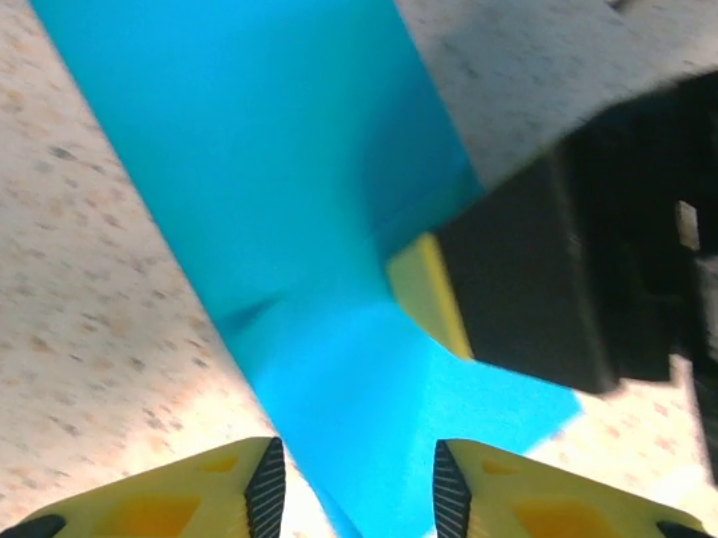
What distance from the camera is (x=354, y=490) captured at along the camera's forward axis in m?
0.165

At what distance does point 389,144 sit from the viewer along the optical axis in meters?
0.167

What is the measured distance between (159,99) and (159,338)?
68mm

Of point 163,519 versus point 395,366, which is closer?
point 163,519

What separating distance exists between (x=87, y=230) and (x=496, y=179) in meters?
0.129

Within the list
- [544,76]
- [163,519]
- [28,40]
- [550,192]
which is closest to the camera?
[163,519]

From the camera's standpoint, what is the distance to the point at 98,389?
0.142m

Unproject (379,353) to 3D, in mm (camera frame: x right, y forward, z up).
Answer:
(6, 167, -27)

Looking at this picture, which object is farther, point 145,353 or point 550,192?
point 145,353

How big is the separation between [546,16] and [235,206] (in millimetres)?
129

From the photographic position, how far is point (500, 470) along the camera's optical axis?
7.5cm

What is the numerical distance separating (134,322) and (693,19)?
234 millimetres

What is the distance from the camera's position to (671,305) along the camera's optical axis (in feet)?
0.355

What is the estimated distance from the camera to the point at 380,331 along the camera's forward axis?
0.548ft

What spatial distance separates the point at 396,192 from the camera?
0.168m

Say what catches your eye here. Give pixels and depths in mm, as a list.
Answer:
- paper (270, 179): 156 mm

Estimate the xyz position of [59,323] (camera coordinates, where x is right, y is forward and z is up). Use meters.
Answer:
(-0.081, 0.139, -0.015)

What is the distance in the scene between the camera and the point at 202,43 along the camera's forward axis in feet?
0.490
